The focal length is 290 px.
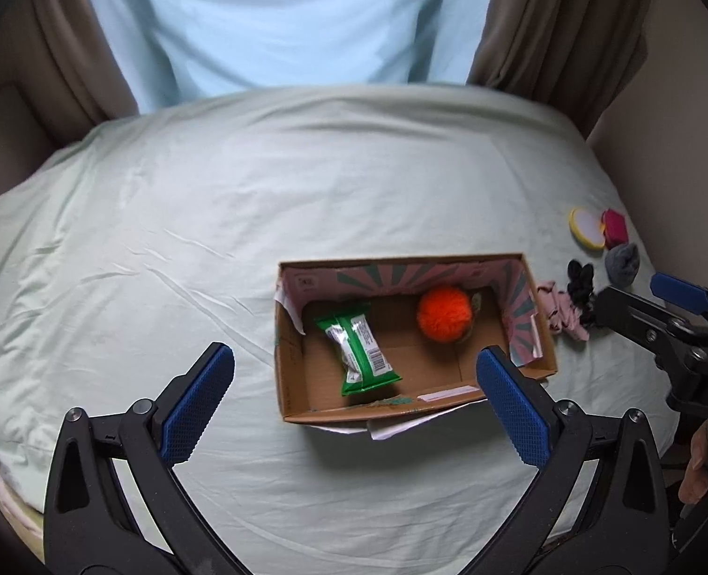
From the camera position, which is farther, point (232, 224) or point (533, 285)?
point (232, 224)

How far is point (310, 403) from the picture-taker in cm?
34.0

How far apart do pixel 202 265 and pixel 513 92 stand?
869mm

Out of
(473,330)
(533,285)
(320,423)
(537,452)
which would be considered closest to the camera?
(537,452)

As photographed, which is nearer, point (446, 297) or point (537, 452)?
point (537, 452)

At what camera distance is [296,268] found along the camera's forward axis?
31.2cm

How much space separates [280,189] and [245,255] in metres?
0.14

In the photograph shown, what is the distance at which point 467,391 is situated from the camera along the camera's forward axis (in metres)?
0.29

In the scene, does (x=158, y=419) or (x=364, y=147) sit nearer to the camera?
(x=158, y=419)

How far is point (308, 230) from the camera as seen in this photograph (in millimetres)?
439

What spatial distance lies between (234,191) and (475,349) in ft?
1.55

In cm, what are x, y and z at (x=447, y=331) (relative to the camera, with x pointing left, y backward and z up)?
(-11.7, -34.5, -5.6)

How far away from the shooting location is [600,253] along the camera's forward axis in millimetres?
443

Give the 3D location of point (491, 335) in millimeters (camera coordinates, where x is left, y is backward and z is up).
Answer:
(-199, -380, -73)

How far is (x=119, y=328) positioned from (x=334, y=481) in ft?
1.35

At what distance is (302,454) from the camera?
318mm

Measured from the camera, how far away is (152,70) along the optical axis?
525 mm

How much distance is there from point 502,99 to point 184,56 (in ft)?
3.01

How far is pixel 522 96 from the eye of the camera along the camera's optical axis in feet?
1.89

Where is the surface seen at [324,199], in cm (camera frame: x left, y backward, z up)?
(4.9, -46.2, 14.7)

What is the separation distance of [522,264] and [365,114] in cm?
43.4

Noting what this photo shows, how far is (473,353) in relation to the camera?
1.217 feet

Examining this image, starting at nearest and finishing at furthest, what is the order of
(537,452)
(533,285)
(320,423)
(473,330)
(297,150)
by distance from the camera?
1. (537,452)
2. (320,423)
3. (533,285)
4. (473,330)
5. (297,150)
